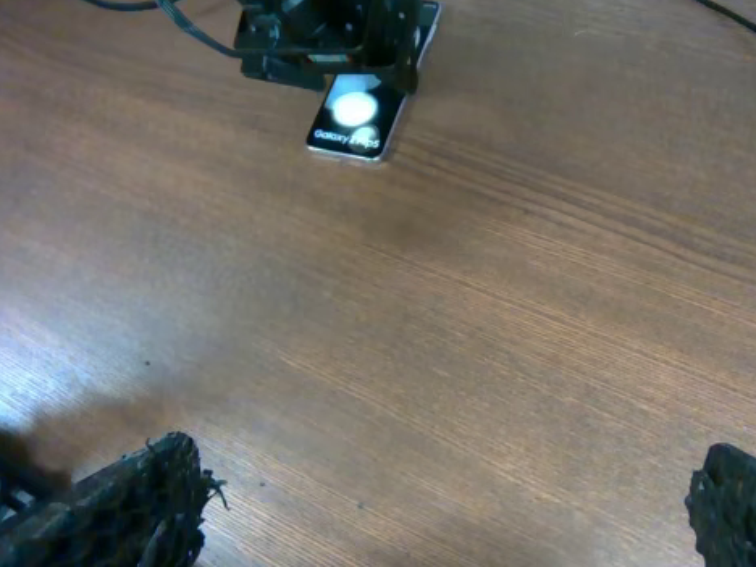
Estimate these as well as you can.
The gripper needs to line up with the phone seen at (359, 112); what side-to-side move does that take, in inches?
Left 3.2 inches.
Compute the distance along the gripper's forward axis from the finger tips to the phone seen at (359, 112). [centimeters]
~38.2 centimeters.
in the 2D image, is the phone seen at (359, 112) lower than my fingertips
No.
